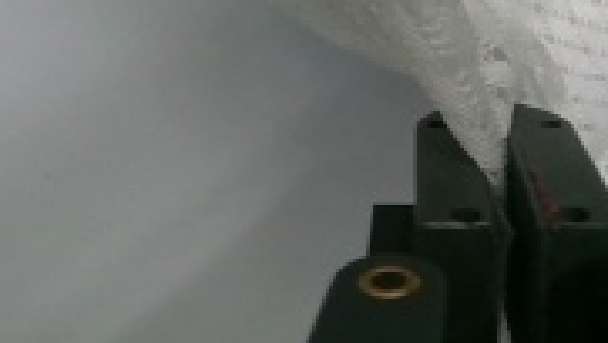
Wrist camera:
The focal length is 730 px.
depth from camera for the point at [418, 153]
Looks like 9 cm.
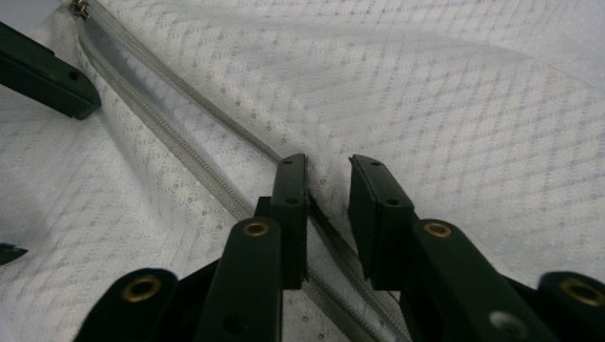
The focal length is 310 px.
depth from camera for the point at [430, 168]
Looks like 11 cm.
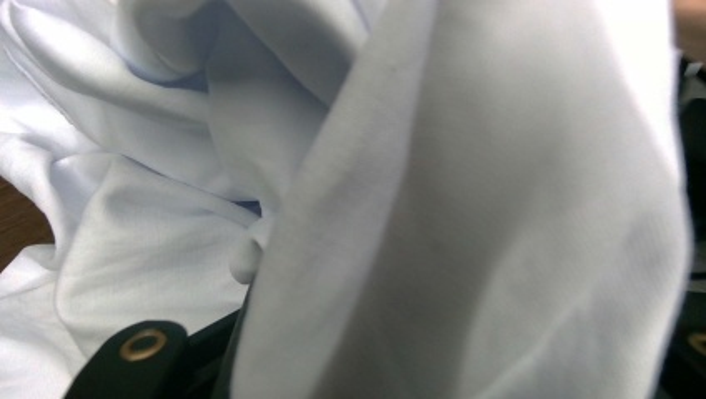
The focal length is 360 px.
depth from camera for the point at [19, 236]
Looks like 29 cm.
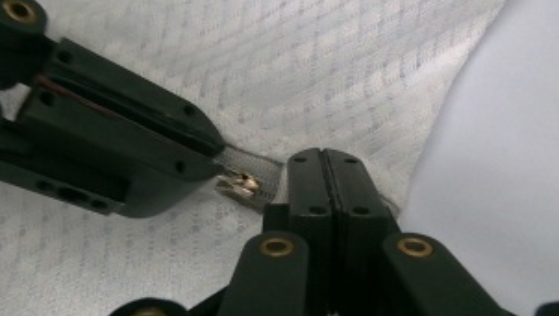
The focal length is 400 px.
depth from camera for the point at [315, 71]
Looks like 13 cm.
